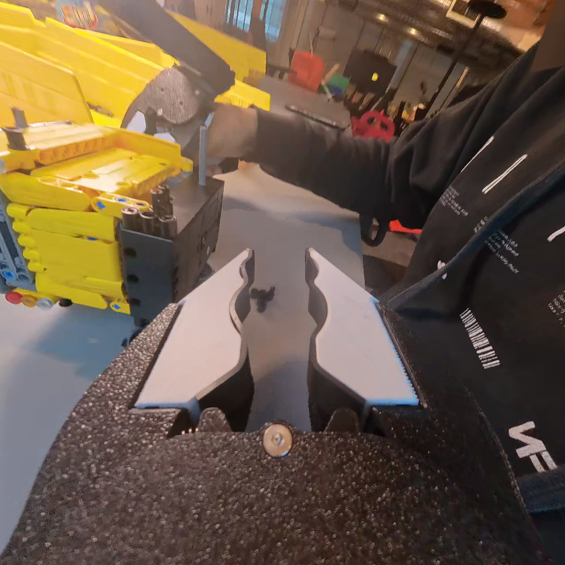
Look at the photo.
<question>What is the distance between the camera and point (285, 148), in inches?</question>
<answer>about 12.8 inches</answer>
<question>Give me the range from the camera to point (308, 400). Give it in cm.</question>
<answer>about 19.1 centimetres</answer>
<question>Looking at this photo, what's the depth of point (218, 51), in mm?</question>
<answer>about 803 millimetres</answer>
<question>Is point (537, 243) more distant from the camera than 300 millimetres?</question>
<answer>no</answer>
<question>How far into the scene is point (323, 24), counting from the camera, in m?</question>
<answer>about 4.061 metres</answer>
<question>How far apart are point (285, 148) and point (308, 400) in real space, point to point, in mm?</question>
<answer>about 292 millimetres</answer>
